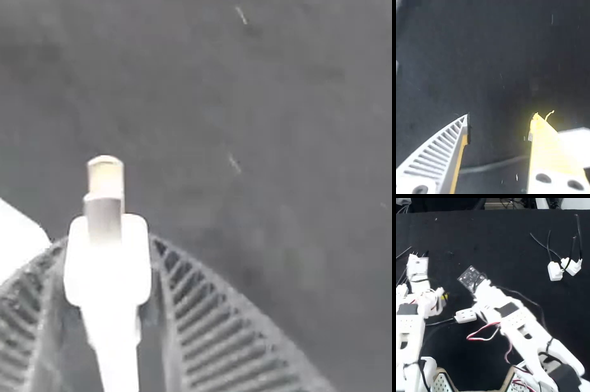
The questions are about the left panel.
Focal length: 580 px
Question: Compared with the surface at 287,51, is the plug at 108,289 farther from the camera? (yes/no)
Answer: No

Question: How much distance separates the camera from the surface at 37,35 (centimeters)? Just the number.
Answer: 17

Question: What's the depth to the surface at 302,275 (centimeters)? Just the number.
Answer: 18

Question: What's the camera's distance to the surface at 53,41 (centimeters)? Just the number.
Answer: 17

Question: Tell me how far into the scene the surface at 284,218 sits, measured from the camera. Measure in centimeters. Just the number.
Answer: 18

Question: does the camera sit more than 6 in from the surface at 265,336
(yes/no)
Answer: No

